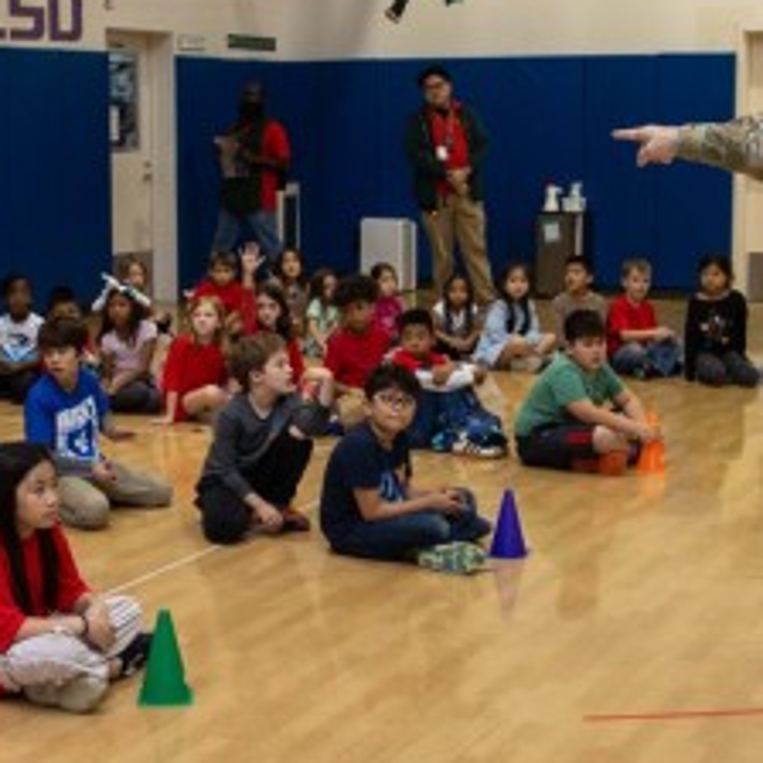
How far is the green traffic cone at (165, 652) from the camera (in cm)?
623.0
